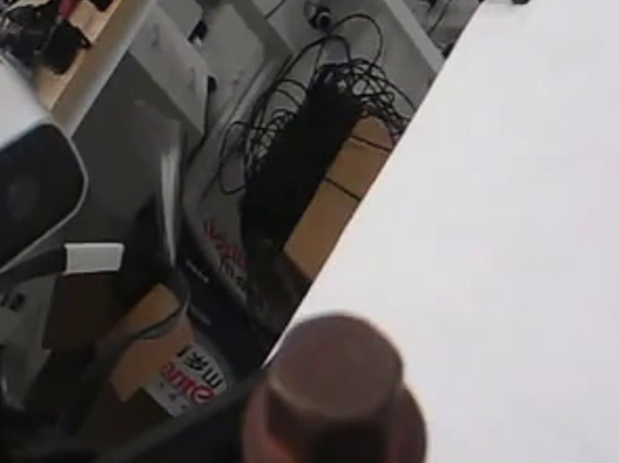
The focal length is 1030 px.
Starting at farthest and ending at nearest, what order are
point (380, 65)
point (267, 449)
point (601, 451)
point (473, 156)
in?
point (380, 65)
point (473, 156)
point (601, 451)
point (267, 449)

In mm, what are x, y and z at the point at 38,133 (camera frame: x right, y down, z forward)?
(-49, -18, 188)

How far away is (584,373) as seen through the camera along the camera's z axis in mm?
485

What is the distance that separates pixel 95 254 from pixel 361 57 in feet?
3.858

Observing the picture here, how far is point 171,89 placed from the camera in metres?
1.403

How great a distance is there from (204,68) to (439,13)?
1.182ft

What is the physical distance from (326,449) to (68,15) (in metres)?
1.115

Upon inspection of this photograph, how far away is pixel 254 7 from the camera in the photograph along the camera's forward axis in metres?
1.496

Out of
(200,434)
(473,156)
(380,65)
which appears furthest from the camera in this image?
(380,65)

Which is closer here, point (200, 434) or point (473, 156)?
point (200, 434)

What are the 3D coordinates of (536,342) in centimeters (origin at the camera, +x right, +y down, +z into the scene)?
(11.4, 5.6, 51.8)

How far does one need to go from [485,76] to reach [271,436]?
0.604m

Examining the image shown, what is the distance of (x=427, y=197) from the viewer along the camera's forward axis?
0.648 metres

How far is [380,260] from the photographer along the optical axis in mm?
650

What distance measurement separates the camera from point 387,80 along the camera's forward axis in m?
1.344

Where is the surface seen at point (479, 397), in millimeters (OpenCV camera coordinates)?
(87, 85, 526)

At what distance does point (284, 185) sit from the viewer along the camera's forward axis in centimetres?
124.8

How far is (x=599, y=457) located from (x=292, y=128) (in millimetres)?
857

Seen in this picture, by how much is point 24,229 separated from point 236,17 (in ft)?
4.500

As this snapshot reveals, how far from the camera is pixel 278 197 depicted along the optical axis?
1.249 meters

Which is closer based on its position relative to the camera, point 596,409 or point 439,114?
point 596,409

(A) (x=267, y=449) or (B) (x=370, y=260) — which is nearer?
(A) (x=267, y=449)

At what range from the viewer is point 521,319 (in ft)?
1.750
